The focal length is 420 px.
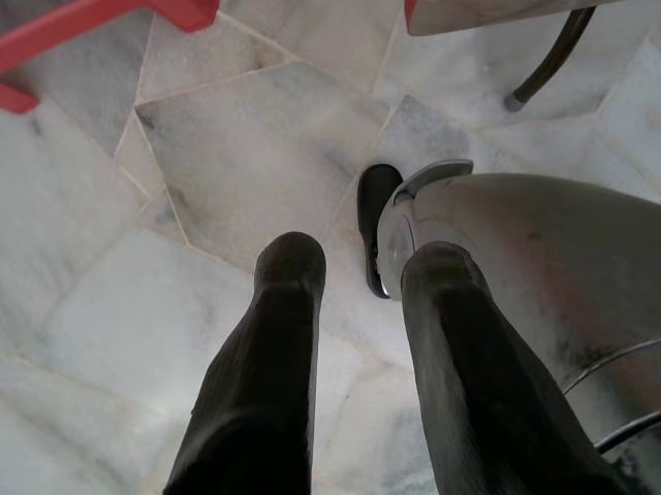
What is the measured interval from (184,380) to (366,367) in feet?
0.976

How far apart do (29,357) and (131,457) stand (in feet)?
0.776

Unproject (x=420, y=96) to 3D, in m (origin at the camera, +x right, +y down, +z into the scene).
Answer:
(0.122, -0.207, 0.586)

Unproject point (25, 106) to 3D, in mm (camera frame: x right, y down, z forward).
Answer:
(-429, -190, 579)

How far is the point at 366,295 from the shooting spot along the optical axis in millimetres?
655

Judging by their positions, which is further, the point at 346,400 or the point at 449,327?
the point at 346,400

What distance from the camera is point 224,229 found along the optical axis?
635 mm

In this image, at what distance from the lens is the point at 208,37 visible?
0.571 m

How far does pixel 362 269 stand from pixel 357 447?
31.6 cm

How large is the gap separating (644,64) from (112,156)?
29.96 inches

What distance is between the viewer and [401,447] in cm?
71.4

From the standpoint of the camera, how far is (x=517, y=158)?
0.606 metres

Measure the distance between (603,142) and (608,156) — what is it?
0.86 inches

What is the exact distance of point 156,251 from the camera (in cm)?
63.9

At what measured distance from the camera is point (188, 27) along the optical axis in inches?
21.83

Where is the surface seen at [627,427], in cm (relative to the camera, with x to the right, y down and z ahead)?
(6.8, 4.3, 9.6)

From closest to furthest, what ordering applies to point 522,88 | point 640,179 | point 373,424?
point 522,88
point 640,179
point 373,424

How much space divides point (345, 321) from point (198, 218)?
0.277 meters

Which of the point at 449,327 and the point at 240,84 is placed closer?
the point at 449,327

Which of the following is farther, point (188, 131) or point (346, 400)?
point (346, 400)

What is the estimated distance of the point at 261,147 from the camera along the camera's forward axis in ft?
1.987

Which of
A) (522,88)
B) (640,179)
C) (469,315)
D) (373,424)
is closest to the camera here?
(469,315)

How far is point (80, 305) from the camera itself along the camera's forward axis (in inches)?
25.88
